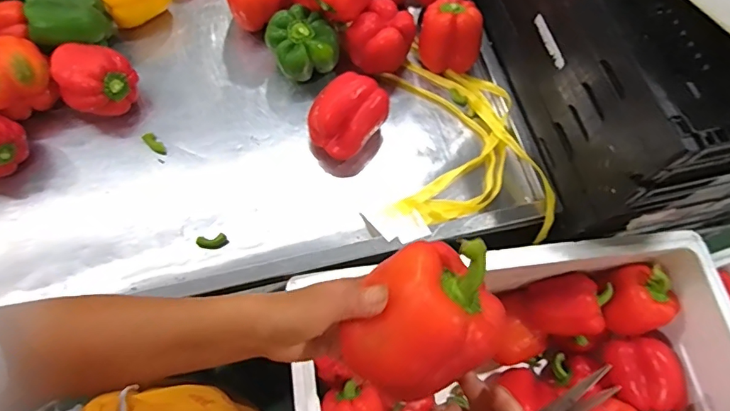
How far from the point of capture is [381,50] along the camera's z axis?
0.66 meters

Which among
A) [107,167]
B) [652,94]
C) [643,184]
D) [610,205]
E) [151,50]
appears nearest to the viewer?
[652,94]

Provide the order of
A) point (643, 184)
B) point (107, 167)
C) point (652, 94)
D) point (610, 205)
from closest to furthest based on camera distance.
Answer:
1. point (652, 94)
2. point (643, 184)
3. point (610, 205)
4. point (107, 167)

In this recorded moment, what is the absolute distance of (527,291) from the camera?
729 millimetres

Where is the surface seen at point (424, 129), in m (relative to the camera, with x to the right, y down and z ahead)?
(0.081, -0.106, 0.680)

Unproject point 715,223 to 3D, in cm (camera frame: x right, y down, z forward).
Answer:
(56.8, 2.8, 83.0)

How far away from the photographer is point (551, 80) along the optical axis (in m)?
0.61

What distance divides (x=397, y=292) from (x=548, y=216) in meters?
0.37

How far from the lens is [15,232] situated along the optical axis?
1.976ft

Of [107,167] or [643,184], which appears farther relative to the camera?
[107,167]

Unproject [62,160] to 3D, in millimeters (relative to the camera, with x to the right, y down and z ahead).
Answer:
(-404, -60, 629)

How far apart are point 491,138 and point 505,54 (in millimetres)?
129

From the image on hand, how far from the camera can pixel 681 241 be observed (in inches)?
25.13

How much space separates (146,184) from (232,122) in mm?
141

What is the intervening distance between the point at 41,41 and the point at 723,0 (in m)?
0.75

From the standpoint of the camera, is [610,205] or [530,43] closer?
[610,205]

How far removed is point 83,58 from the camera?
0.60 meters

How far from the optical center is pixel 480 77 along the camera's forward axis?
2.369 ft

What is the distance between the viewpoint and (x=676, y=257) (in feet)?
2.18

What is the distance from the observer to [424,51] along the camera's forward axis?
0.69m

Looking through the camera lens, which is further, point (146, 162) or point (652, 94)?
point (146, 162)

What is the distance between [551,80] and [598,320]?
1.027 feet

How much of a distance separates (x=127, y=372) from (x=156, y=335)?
4.4 cm
